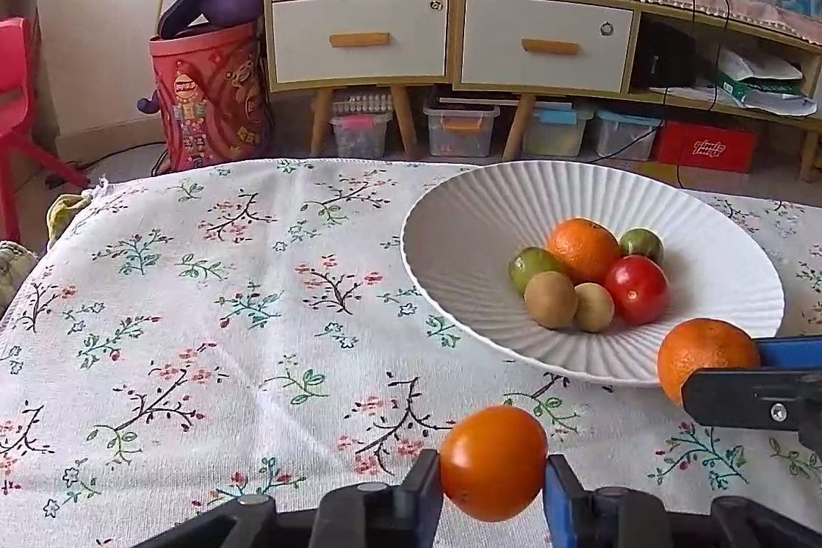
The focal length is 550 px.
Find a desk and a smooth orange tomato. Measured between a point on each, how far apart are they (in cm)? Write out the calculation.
Desk: at (215, 307), depth ≈ 28.1 cm
Smooth orange tomato: at (494, 463), depth ≈ 14.5 cm
Offset across the image ≈ 16.5 cm
Depth offset = 28.1 − 14.5 = 13.6 cm
Straight-line distance = √(offset across the image² + depth offset²) = √(16.5² + 13.6²) = 21.4 cm
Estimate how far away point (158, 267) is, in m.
0.303
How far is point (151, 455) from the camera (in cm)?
20.5
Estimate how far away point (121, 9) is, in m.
1.001
